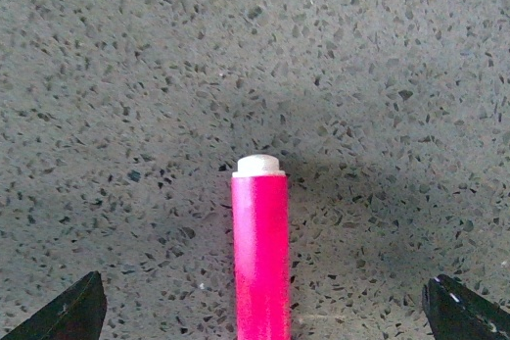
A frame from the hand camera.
Operator: In which direction and by how much should the end effector translate sideways to align with the pink pen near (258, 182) (centimeters)?
Robot: 0.1cm to the right
Operator: How much does the wrist need to advance for the fingertips to be even with the pink pen (centimeters)?
Robot: ~1.6cm
